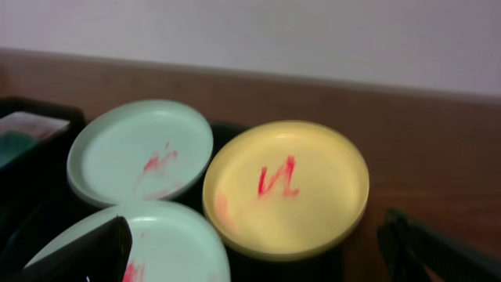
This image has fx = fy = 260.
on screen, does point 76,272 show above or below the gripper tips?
below
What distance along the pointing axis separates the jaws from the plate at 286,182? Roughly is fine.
~184 mm
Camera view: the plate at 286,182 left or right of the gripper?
right
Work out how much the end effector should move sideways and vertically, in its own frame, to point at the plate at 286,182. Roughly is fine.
44 mm to the right, then 102 mm down
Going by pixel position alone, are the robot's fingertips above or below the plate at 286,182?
below
